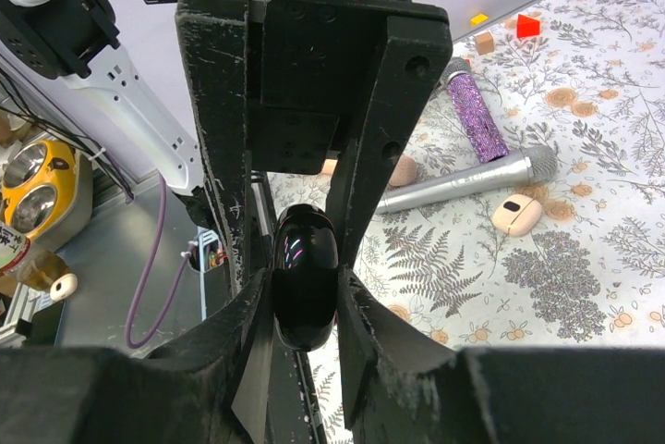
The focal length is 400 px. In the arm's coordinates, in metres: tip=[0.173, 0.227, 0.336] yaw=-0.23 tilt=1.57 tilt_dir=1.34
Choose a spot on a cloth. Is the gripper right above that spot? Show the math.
Cloth: pixel (587, 282)
Where the gripper would land: (305, 275)
Error right in the picture ~ 0.183 m
Error up in the picture ~ 0.140 m
Picture right, in the arm's axes = (cos(yaw), sin(yaw)) = (cos(-0.23), sin(-0.23)) = (0.974, -0.228)
Picture up, in the arm's axes = (-sin(yaw), cos(yaw)) = (0.228, 0.974)
Move = error right * picture right + error up * picture up = 0.183 * (0.974, -0.228) + 0.140 * (0.228, 0.974) = (0.210, 0.095) m
Target = tip + move = (0.173, 0.227) + (0.210, 0.095) = (0.383, 0.322) m
Length of the move = sqrt(0.210**2 + 0.095**2) = 0.230 m
Lined up (within 0.02 m)? 0.230 >= 0.02, so no
